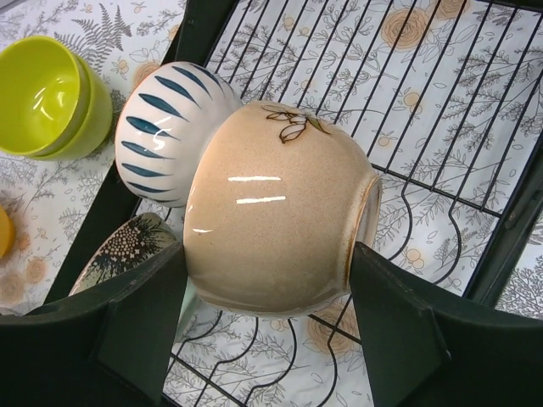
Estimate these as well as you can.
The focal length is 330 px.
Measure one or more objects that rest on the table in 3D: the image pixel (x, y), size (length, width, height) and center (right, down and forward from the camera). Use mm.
1. yellow object: [95, 127]; [101, 37, 56]; [-178, -78, 337] mm

